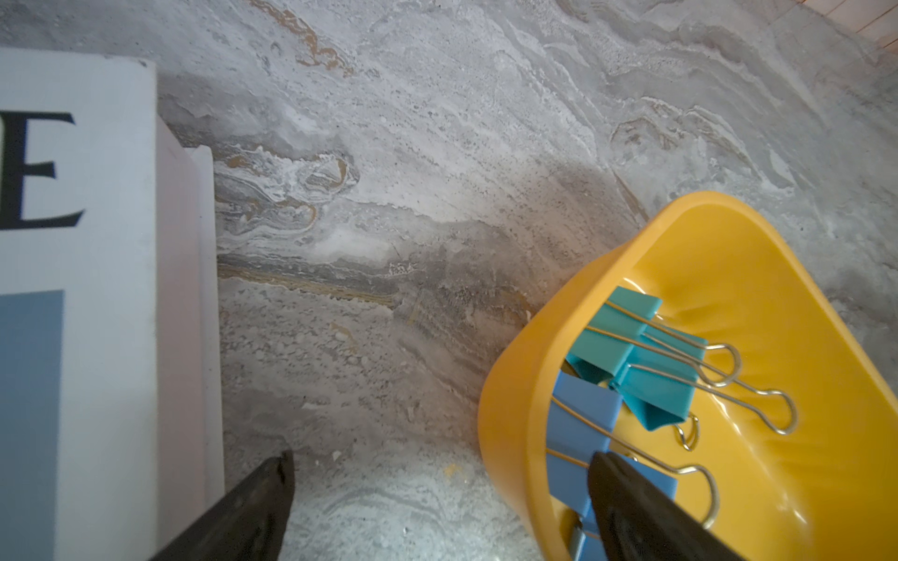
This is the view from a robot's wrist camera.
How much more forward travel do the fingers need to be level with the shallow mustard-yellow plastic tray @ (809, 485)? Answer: 4.5cm.
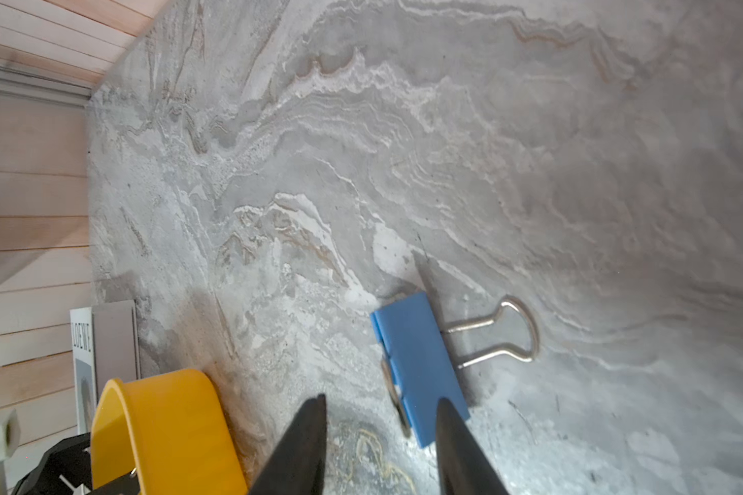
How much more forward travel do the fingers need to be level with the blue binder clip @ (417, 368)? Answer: 3.3cm.
